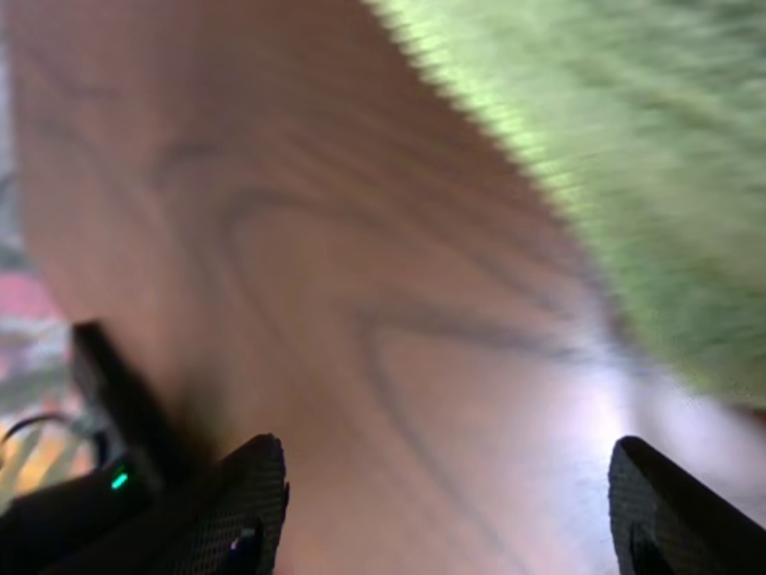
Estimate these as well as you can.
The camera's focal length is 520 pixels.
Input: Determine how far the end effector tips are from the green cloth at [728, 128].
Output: 3.3 inches
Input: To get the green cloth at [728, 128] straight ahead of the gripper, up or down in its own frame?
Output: up
